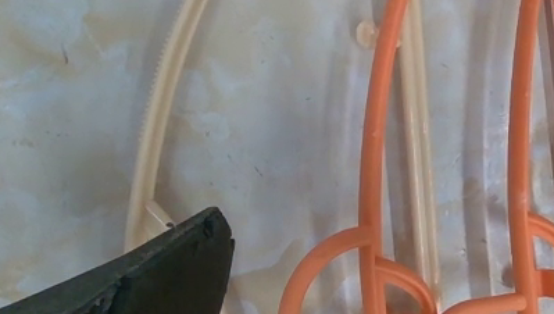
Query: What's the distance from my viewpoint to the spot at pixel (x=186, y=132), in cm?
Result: 22.2 centimeters.
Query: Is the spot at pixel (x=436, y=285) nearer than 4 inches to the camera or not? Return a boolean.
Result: False
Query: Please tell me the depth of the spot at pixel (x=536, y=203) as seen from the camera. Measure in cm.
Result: 22.6 centimeters.
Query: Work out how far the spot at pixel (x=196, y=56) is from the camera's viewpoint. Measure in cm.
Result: 22.1 centimeters.
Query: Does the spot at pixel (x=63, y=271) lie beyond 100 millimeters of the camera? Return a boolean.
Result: True
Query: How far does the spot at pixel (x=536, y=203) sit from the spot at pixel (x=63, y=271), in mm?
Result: 175 millimeters.
